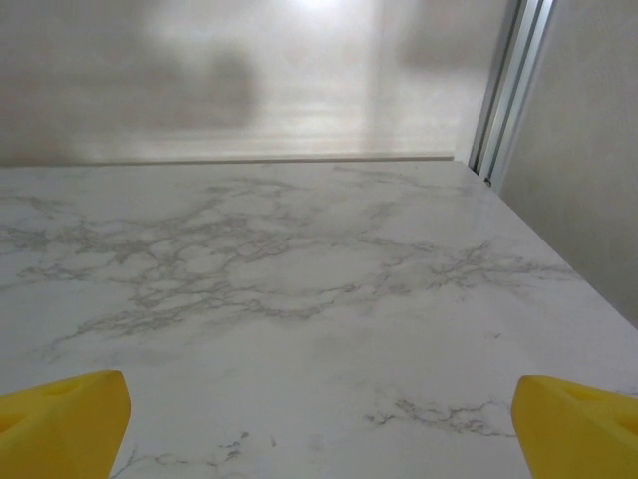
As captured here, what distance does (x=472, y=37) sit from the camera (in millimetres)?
440

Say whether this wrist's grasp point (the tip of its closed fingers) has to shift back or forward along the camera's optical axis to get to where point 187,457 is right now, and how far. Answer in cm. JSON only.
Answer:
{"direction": "forward", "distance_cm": 9.7}

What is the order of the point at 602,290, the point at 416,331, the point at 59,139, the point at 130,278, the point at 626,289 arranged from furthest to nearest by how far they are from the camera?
the point at 59,139, the point at 602,290, the point at 626,289, the point at 130,278, the point at 416,331

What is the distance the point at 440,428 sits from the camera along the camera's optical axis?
0.208 meters

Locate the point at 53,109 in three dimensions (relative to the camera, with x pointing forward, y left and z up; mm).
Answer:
(424, 290, 146)

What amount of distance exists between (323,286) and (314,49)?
275 millimetres

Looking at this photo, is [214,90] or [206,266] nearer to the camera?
[206,266]

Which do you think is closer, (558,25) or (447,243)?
(447,243)

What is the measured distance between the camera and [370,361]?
242 mm

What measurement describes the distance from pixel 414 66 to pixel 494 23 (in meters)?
0.098

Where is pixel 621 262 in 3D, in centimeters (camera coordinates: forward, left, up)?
(33.2, -25.9, -1.7)

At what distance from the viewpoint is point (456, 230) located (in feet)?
1.225

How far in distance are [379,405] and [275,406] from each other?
2.26 inches

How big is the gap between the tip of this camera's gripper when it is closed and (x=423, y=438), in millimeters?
139

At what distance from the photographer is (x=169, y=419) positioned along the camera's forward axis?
20.6cm

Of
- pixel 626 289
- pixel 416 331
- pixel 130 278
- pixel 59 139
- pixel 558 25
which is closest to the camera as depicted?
pixel 416 331

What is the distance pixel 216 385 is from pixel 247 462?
0.049m

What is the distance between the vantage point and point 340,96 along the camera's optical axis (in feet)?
1.506

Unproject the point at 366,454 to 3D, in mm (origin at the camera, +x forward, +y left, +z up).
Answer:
(195, -24, -106)

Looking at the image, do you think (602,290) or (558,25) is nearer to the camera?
(602,290)

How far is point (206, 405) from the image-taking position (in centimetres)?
21.3

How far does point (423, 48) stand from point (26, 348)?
458mm

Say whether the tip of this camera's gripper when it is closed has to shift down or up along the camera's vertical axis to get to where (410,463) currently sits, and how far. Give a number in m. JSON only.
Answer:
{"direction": "down", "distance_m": 0.073}

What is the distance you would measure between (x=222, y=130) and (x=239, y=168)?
4.9 cm

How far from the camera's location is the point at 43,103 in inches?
16.52

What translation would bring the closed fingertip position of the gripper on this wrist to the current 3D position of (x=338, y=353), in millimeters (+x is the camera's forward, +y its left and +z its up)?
(153, -12, -34)

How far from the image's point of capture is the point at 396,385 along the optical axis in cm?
22.9
